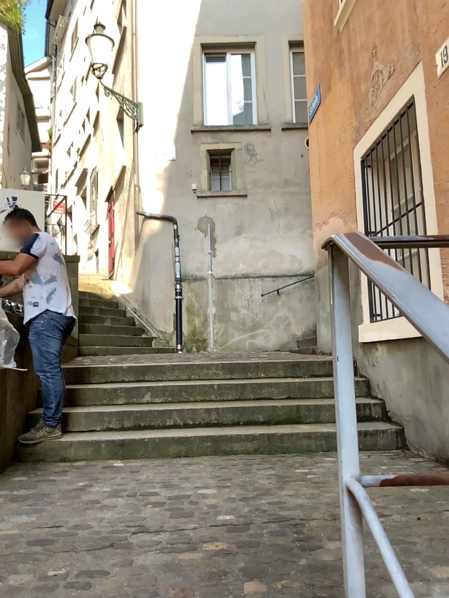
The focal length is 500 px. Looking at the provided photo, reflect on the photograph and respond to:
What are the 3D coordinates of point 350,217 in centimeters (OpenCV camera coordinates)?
(118, -76, 471)

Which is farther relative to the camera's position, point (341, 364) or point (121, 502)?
point (121, 502)

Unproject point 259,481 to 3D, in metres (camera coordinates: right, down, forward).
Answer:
(0.18, 0.98, 2.66)

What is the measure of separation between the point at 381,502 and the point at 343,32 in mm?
4091

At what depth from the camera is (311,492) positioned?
2.43 meters

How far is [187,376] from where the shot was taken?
438 centimetres

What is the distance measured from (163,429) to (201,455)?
0.47 meters

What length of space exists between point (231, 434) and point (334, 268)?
2850 millimetres

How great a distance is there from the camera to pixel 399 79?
3.43 m

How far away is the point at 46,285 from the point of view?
346 cm

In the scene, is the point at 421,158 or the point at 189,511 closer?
the point at 189,511

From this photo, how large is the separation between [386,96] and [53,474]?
11.2ft

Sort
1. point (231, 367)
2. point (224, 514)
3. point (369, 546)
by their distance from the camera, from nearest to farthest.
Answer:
point (369, 546), point (224, 514), point (231, 367)

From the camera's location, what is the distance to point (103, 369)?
171 inches

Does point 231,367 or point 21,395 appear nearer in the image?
point 21,395

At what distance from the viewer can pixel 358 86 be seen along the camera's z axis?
428cm

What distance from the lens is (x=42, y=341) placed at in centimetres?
342

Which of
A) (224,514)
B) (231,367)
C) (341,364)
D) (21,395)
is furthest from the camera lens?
(231,367)

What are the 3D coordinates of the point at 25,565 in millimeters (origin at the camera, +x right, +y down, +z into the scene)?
(-669, 899, 1672)

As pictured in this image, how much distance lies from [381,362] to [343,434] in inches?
121

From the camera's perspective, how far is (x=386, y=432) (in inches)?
140

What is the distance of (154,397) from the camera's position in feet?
13.4

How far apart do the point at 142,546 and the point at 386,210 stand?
3.26 metres
